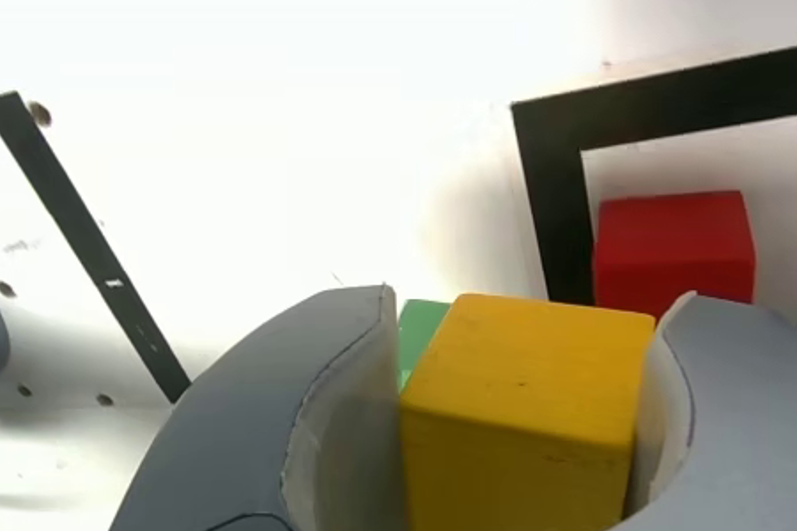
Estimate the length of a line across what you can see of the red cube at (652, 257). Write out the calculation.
Real size ≈ 3.9 cm
Edges: (594, 262), (753, 249)
Size in pixels = √((753 − 594)² + (262 − 249)²) = 160 px
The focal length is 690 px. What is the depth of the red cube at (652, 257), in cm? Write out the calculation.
Depth = focal length × real size / size in pixels = 690 × 3.9 / 160 = 16.8 cm
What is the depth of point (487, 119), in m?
0.207
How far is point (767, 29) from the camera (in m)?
0.174
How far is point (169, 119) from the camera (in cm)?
23.7
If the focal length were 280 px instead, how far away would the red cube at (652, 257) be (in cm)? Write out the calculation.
Depth = focal length × real size / size in pixels = 280 × 3.9 / 160 = 6.8 cm
